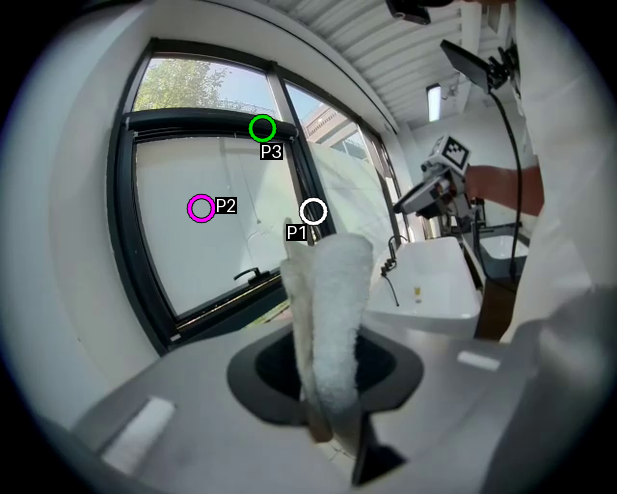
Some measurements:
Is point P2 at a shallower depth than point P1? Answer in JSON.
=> {"value": true}
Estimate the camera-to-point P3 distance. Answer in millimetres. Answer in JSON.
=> {"value_mm": 614}
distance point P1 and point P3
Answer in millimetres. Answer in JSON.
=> {"value_mm": 530}
